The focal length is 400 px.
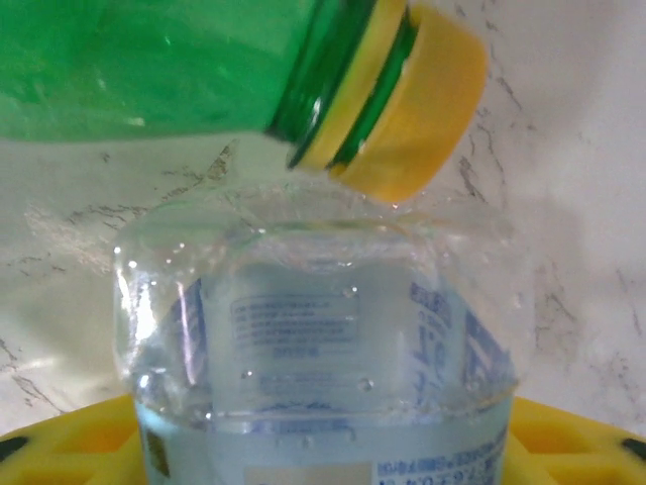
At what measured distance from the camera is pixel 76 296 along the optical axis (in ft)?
0.314

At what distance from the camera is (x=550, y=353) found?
119 millimetres

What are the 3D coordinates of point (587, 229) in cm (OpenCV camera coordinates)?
(7.4, -0.4, 11.0)

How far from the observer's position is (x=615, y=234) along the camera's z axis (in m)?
0.111

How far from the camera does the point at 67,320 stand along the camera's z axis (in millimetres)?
97

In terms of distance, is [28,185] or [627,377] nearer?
[28,185]

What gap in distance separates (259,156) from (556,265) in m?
0.087

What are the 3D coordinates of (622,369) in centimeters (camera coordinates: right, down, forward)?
(9.4, 3.9, 12.4)

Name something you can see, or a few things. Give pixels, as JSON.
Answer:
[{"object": "clear blue-labelled bottle", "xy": [323, 344]}]

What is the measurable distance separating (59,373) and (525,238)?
12.8 cm

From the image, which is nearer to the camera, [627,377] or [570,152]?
[570,152]

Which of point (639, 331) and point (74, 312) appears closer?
point (74, 312)

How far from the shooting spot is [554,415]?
0.071 m

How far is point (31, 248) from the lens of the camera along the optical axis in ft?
0.301

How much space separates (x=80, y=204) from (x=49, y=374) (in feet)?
0.149

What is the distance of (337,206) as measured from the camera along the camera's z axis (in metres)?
0.097

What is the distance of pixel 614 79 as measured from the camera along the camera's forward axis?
0.099 m

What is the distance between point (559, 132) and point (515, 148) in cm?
1.2
